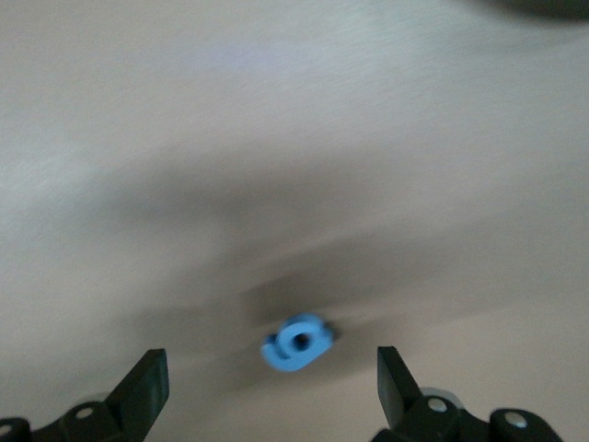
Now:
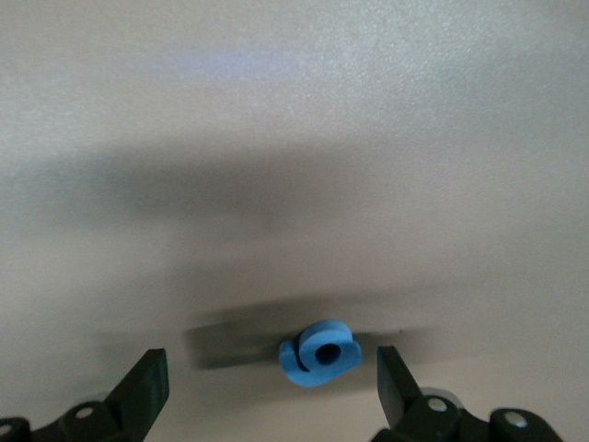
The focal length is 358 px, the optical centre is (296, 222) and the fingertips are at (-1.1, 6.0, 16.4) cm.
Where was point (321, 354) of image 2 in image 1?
[297, 342]
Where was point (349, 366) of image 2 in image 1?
[321, 350]
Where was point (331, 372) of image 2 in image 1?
[307, 357]
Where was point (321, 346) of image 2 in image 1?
[298, 336]
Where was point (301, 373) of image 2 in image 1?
[280, 361]
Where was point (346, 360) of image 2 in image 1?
[319, 346]
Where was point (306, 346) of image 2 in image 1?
[282, 338]
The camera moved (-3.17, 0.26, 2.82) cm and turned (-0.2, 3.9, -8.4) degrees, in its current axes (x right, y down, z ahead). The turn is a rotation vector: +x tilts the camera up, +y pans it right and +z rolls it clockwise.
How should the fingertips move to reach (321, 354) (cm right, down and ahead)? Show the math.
Same point in image 1: (297, 342)
Lens distortion: small
Corrected for the turn = (297, 342) rotated by (0.2, -3.9, 8.4) degrees = (255, 338)
Parallax in x = 255 - 321 = -66 px
Pixels from centre = 255 - 296 = -41 px
Depth = (focal length * move right - pixels from centre * move ahead) / parallax = (358 * (-3.17) - (-41) * 2.82) / (-66) = (-1134.86 - (-115.62)) / (-66) = -1019.24 / (-66) = 15.4 cm
Right of the camera = (x - centre x) * depth / focal length = (321 - 296) * 15.4 / 358 = 1.1 cm
Down from the camera = (y - centre y) * depth / focal length = (354 - 222) * 15.4 / 358 = 5.7 cm
From the fingertips = (right, down, depth) - fingertips = (1.1, 5.7, 15.4) - (-1.1, 6.0, 16.4) = (2.2, -0.3, -1.0) cm
If I closed now, would that point be between the fingertips? maybe
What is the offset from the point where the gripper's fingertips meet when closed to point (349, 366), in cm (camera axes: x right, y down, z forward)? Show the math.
Same point in image 1: (321, 350)
Lens distortion: small
Corrected for the turn = (321, 350) rotated by (0.2, -3.9, 8.4) degrees = (278, 349)
Parallax in x = 278 - 349 = -71 px
Pixels from centre = 278 - 296 = -18 px
Depth = (focal length * move right - pixels from centre * move ahead) / parallax = (358 * (-3.17) - (-18) * 2.82) / (-71) = (-1134.86 - (-50.76)) / (-71) = -1084.1 / (-71) = 15.3 cm
Right of the camera = (x - centre x) * depth / focal length = (349 - 296) * 15.3 / 358 = 2.3 cm
Down from the camera = (y - centre y) * depth / focal length = (366 - 222) * 15.3 / 358 = 6.2 cm
From the fingertips = (right, down, depth) - fingertips = (2.3, 6.2, 15.3) - (-1.1, 6.0, 16.4) = (3.4, 0.2, -1.1) cm
If I closed now, would that point be between the fingertips? maybe
